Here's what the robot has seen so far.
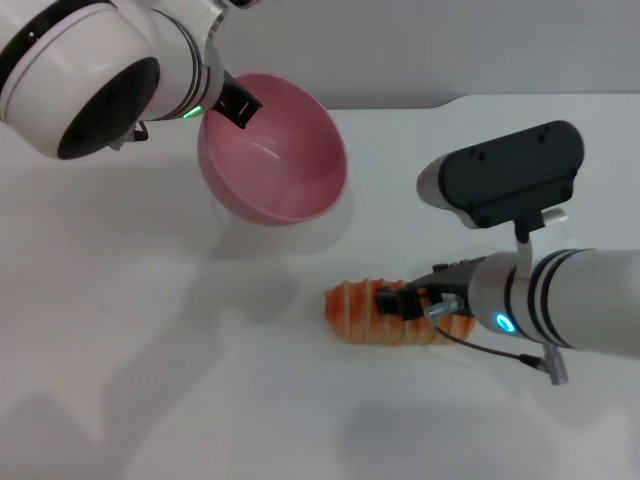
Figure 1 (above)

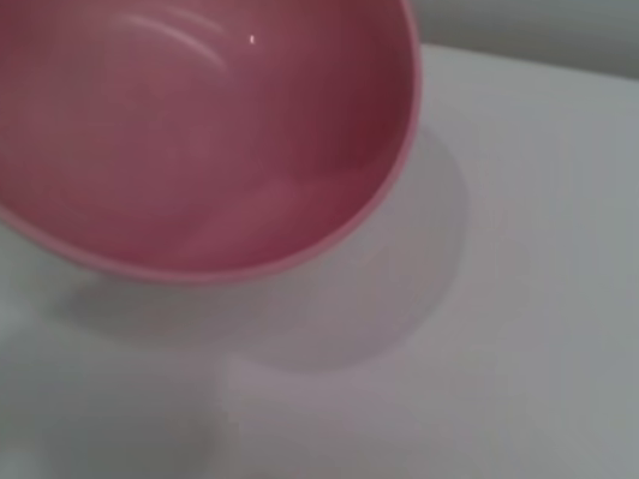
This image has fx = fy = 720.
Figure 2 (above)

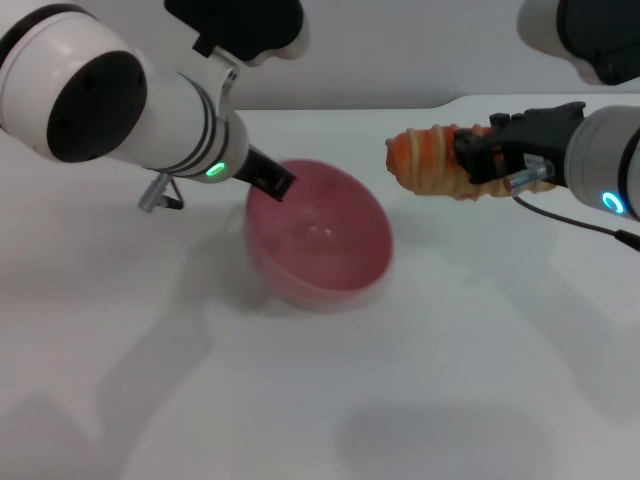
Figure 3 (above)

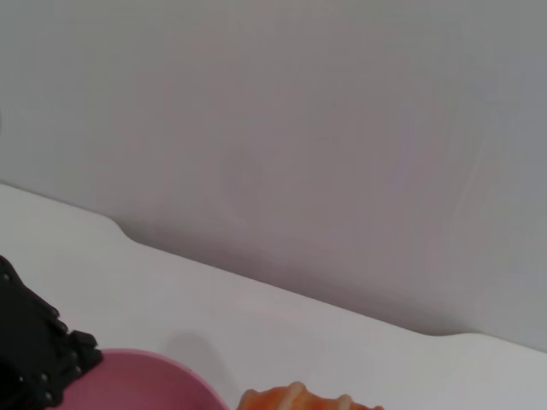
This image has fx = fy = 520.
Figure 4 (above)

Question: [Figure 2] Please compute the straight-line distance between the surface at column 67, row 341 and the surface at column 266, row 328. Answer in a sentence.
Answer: The direct distance between the surface at column 67, row 341 and the surface at column 266, row 328 works out to 0.082 m.

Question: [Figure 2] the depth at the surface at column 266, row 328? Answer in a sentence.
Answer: By my estimate, the surface at column 266, row 328 is 0.301 m from the camera.

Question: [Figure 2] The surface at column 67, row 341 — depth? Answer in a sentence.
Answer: From the lens, the surface at column 67, row 341 is about 0.302 m away.

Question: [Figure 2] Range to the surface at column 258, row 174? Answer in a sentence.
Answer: The surface at column 258, row 174 has a depth from the camera of 0.307 m.

